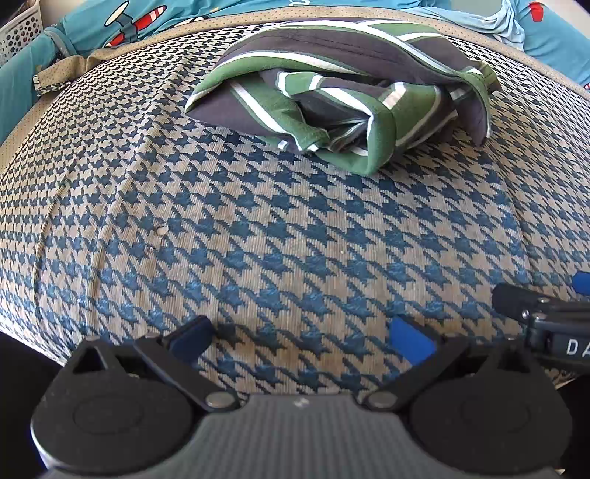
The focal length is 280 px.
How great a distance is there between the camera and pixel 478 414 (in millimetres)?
46

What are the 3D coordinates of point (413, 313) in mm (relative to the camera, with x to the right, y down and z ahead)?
(77, 41, 174)

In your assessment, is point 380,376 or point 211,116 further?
point 211,116

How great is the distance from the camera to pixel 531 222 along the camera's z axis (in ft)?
0.651

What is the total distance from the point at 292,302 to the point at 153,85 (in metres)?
0.365

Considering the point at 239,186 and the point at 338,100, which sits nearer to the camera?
the point at 338,100

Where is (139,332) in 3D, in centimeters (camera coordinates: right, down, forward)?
(-11.8, 5.8, 17.2)

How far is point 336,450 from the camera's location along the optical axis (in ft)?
0.143

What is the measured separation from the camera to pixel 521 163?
22.9cm

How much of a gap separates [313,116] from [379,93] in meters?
0.068

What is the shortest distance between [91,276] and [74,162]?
0.180m

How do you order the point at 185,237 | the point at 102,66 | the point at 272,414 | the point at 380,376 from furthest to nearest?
the point at 102,66 → the point at 185,237 → the point at 380,376 → the point at 272,414

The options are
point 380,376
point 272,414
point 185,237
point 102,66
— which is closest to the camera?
point 272,414

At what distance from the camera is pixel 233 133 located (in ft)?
0.820

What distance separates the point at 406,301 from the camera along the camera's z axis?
0.178 m

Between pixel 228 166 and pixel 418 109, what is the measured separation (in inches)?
6.43

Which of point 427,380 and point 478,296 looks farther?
point 478,296

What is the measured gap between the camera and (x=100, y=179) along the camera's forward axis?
0.760 feet

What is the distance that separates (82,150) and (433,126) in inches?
15.58

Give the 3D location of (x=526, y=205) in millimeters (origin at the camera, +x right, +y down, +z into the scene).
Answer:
(227, -49, 207)

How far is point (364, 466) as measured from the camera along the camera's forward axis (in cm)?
3.9

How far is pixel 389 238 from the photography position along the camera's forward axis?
0.648ft

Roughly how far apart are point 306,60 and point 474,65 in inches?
5.46
